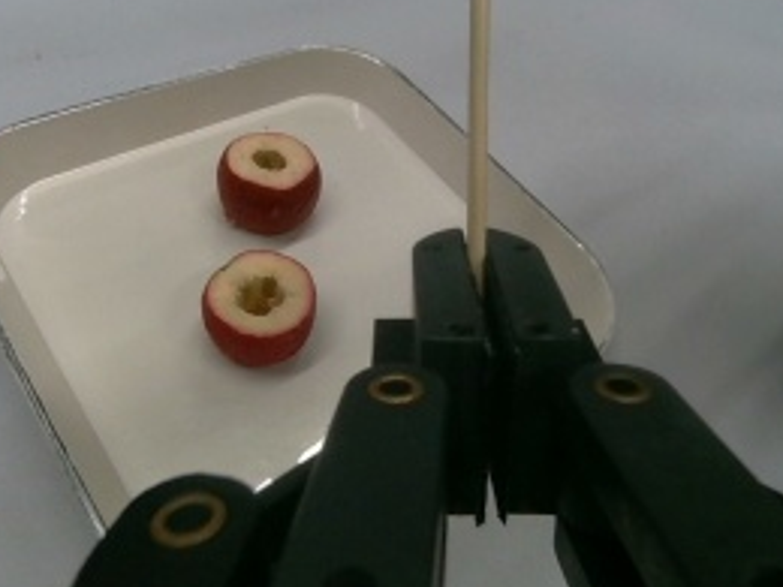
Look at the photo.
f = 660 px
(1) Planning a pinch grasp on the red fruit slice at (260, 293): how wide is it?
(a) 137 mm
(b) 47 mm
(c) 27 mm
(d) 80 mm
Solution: (c) 27 mm
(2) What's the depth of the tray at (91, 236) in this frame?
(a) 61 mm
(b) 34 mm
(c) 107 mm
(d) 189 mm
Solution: (d) 189 mm
